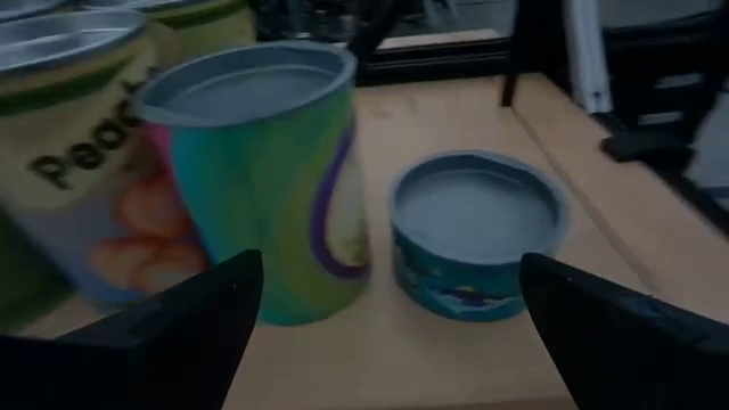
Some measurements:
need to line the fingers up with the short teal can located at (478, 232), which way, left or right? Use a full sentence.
In the photo, the short teal can located at (478, 232) is found to the right of the gripper.
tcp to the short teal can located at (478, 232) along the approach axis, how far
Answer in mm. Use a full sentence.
Ignoring sideways offset, the short teal can located at (478, 232) is ahead of the fingertips along the approach axis by 21 mm.
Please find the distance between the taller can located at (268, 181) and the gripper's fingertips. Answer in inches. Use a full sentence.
The gap from the gripper tips to the taller can located at (268, 181) is around 1.8 in.
